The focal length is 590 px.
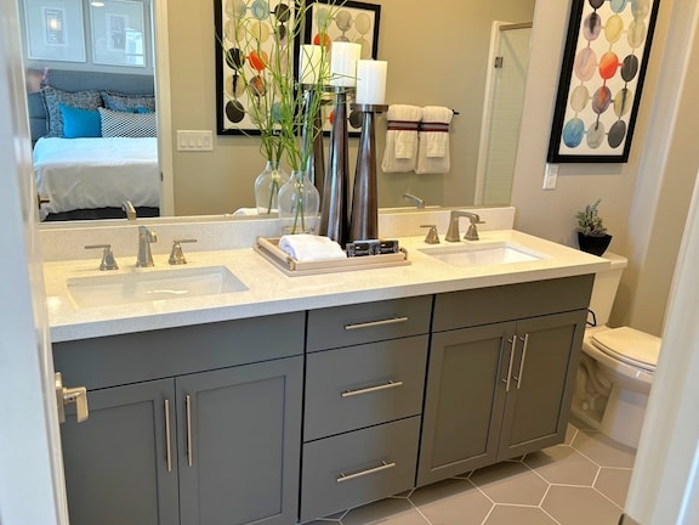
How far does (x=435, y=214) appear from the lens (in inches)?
98.0

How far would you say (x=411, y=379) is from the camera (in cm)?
194

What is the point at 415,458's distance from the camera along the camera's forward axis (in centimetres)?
205

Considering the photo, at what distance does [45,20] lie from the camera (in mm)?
1635

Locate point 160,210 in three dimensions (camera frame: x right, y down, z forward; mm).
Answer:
(-635, -173, 1994)

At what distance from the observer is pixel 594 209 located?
2.87m

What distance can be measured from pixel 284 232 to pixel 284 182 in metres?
0.18

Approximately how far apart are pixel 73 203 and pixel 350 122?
3.19 feet

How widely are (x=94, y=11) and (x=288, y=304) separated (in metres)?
1.01

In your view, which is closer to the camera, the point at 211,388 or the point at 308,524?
the point at 211,388

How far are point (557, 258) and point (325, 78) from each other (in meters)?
1.08

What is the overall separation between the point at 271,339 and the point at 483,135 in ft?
4.65

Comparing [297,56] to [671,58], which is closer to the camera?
[297,56]

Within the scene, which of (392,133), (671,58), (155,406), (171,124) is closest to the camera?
(155,406)

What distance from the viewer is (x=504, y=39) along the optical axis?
2461 millimetres

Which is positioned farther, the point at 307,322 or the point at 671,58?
the point at 671,58

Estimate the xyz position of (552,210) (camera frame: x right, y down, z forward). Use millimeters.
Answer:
(969, -246, 2800)

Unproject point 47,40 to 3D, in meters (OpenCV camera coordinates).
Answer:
(-0.84, -0.62, 1.66)

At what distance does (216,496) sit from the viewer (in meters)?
1.72

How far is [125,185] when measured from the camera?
75.8 inches

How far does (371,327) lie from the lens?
180 cm

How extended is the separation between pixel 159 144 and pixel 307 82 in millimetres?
541

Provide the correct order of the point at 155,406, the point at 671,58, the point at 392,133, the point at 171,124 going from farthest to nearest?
the point at 671,58, the point at 392,133, the point at 171,124, the point at 155,406
